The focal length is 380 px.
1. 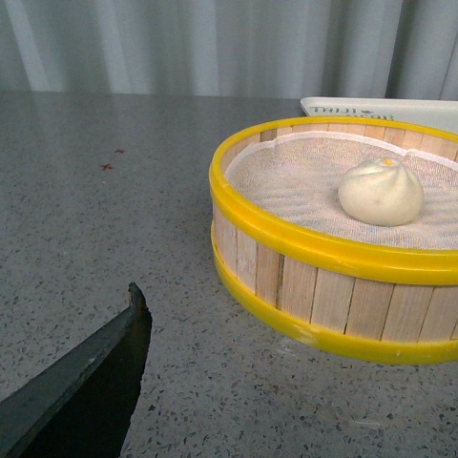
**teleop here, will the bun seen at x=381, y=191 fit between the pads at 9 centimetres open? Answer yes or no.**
yes

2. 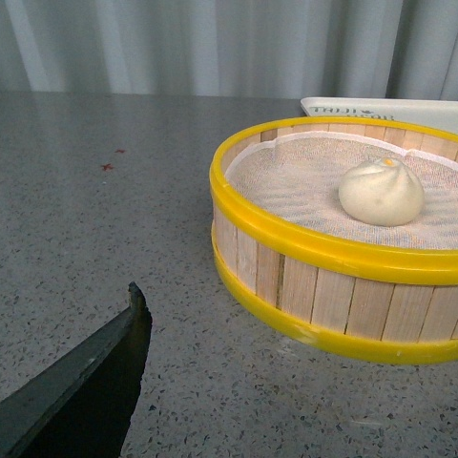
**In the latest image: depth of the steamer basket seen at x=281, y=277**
Looks like 19 centimetres.

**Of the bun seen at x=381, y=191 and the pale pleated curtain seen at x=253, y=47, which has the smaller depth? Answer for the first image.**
The bun sits closer.

